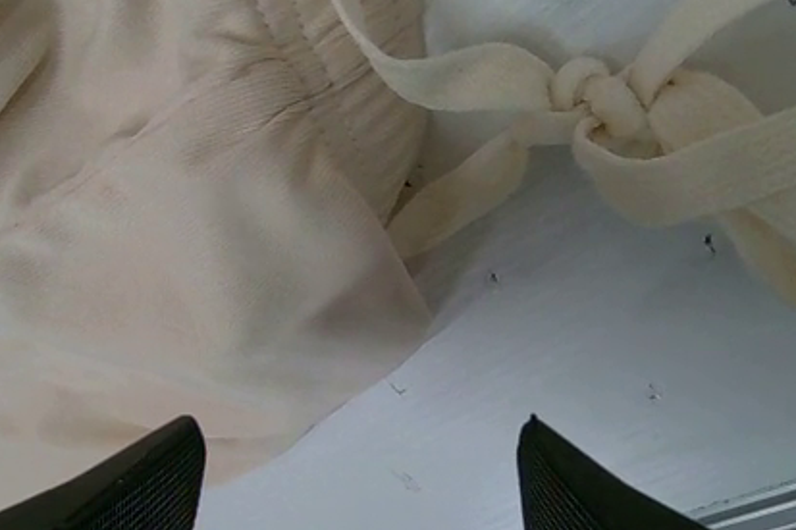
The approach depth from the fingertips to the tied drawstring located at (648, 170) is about 0.8in.
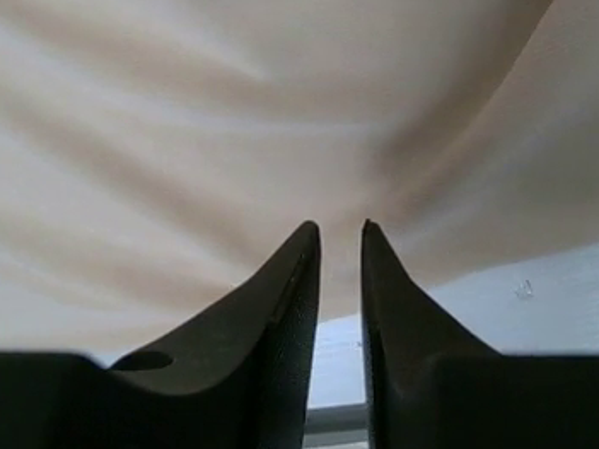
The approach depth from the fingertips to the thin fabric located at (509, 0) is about 1.2in.
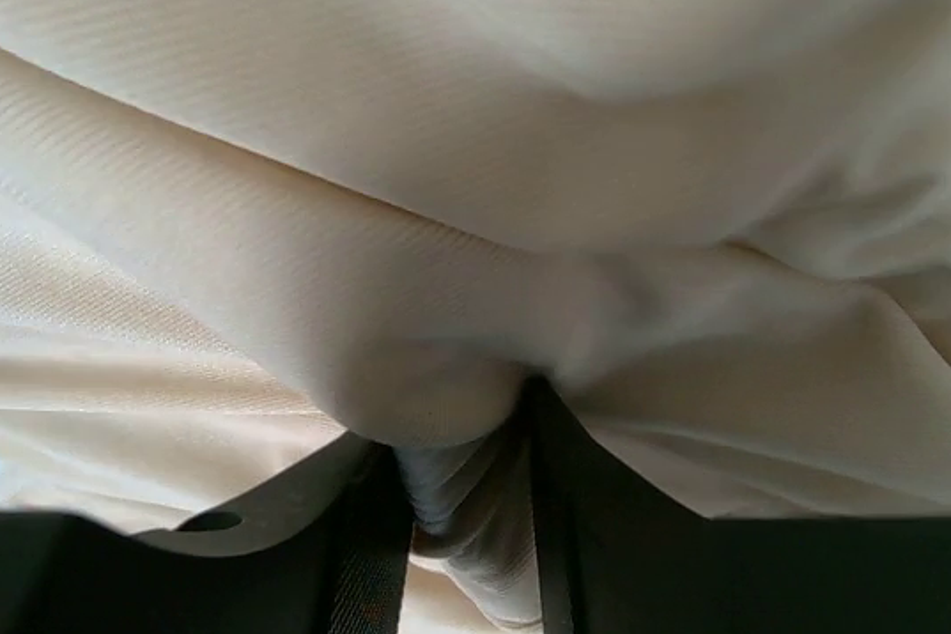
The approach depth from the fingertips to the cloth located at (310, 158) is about 0.5in.
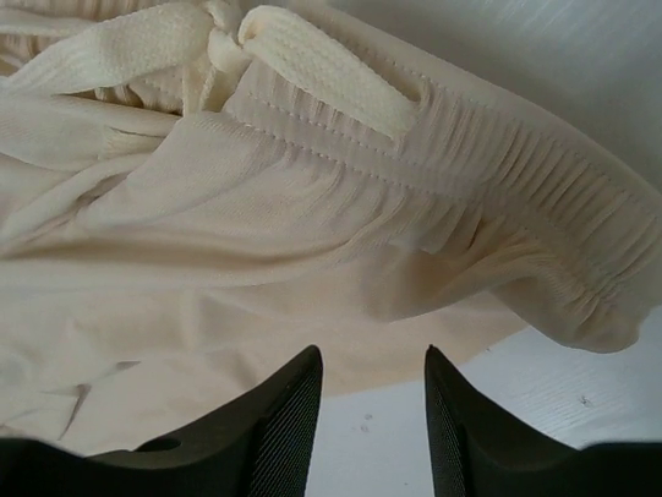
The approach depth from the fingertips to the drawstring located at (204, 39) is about 2.1in.
